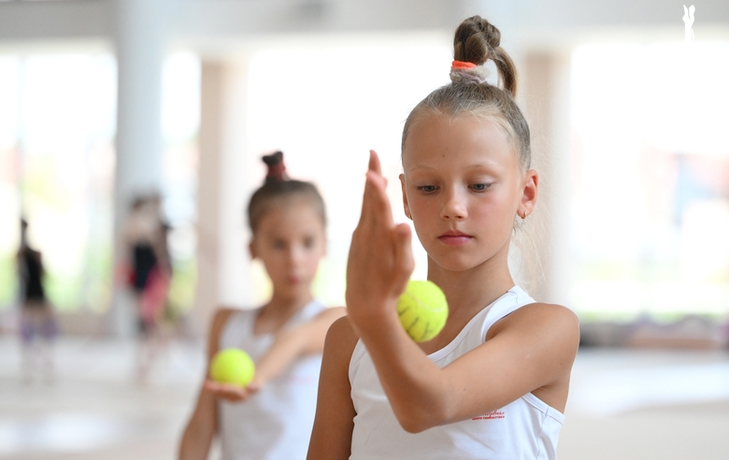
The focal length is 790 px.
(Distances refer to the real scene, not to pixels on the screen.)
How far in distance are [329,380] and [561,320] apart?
0.44 m

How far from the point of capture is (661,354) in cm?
1089

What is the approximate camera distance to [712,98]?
37.7ft

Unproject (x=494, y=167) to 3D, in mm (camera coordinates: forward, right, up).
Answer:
(1296, 214, 102)

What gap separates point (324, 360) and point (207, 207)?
1256 cm

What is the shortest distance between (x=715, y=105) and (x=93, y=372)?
9470mm

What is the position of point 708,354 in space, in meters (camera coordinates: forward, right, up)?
(10.85, 4.74, -1.72)

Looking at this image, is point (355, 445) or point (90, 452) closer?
point (355, 445)

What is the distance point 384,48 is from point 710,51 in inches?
187

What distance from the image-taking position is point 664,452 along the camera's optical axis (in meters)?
4.80

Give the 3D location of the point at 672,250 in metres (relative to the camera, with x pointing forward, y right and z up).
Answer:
(12.05, 4.71, -0.31)

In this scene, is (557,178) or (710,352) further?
(710,352)

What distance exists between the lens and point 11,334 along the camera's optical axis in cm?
1296

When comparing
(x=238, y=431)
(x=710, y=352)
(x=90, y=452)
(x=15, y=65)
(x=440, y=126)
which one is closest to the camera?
(x=440, y=126)

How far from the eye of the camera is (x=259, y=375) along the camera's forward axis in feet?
6.89

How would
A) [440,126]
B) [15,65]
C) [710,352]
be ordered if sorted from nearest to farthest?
1. [440,126]
2. [710,352]
3. [15,65]

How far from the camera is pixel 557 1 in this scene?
429 inches

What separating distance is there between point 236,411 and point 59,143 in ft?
40.7

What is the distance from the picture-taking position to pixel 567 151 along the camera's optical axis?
12.3 metres

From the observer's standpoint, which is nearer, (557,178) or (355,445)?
(355,445)

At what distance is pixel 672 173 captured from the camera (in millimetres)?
12078

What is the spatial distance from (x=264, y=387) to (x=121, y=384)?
601 cm

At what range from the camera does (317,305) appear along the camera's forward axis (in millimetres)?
2451
